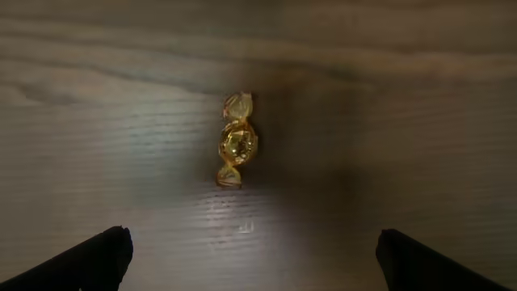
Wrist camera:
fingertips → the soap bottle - not found
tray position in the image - not in the image
